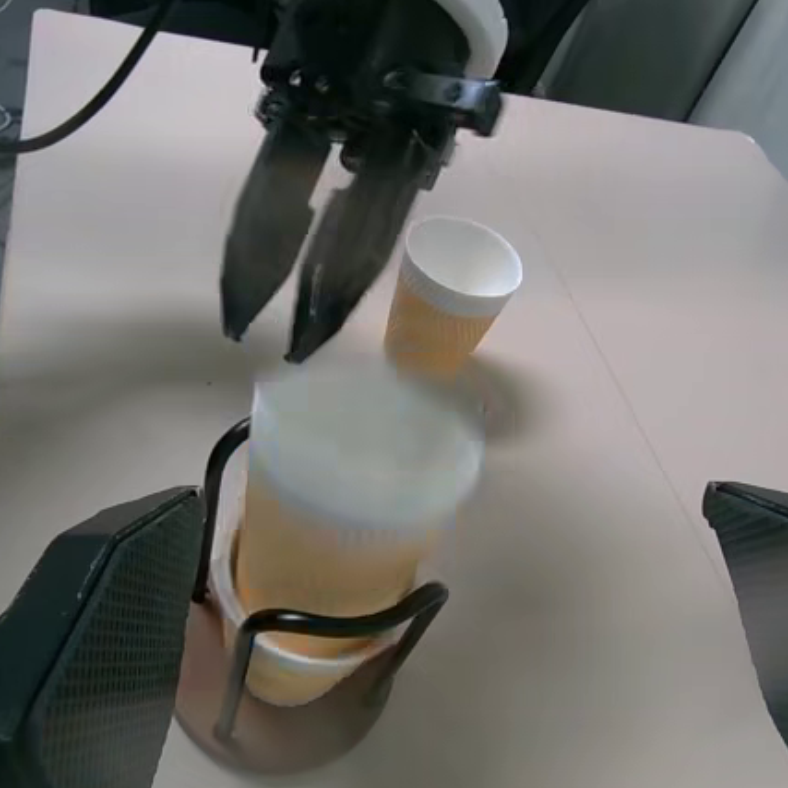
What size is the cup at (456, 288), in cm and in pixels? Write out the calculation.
Real span ≈ 9.1 cm
Opposite edges: (437, 376), (472, 221)
Apparent span = √((472 - 437)² + (376 - 221)²) = 159 px
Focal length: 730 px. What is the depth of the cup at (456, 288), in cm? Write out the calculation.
Depth = focal length · real span / apparent span = 730 · 9.1 / 159 = 41.8 cm
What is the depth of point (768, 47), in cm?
96.6
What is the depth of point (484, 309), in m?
0.40
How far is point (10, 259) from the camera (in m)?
0.42
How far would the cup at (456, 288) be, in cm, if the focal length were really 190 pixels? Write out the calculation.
Depth = focal length · real span / apparent span = 190 · 9.1 / 159 = 10.9 cm
